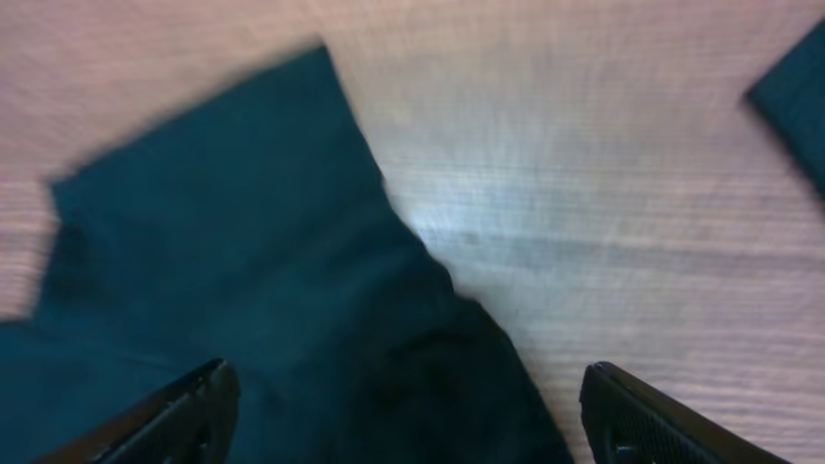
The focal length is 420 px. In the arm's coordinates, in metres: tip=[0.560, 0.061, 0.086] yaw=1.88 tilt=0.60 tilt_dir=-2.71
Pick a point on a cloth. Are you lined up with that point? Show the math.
Cloth: at (786, 96)
Where the gripper would land if it went straight down: (425, 344)
Error right in the image ~ 0.155 m
Error up in the image ~ 0.106 m
Image right, in the arm's axes = (cos(yaw), sin(yaw)) = (cos(1.88), sin(1.88)) = (-0.304, 0.953)
Image up, in the arm's axes = (-sin(yaw), cos(yaw)) = (-0.953, -0.304)
Move = error right * image right + error up * image up = 0.155 * (-0.304, 0.953) + 0.106 * (-0.953, -0.304) = (-0.148, 0.115) m
New position = tip + move = (0.560, 0.061) + (-0.148, 0.115) = (0.412, 0.176) m
Length of the move = sqrt((-0.148)**2 + 0.115**2) = 0.187 m
Lined up (within 0.02 m)? 0.187 >= 0.02, so no
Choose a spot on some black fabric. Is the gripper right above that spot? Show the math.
Black fabric: at (239, 255)
Where the gripper would land if it went straight down: (425, 344)
Error right in the image ~ -0.087 m
Error up in the image ~ 0.038 m
Image right, in the arm's axes = (cos(yaw), sin(yaw)) = (cos(1.88), sin(1.88)) = (-0.304, 0.953)
Image up, in the arm's axes = (-sin(yaw), cos(yaw)) = (-0.953, -0.304)
Move = error right * image right + error up * image up = -0.087 * (-0.304, 0.953) + 0.038 * (-0.953, -0.304) = (-0.010, -0.094) m
New position = tip + move = (0.560, 0.061) + (-0.010, -0.094) = (0.550, -0.033) m
Length of the move = sqrt((-0.010)**2 + (-0.094)**2) = 0.095 m
Lined up (within 0.02 m)? 0.095 >= 0.02, so no
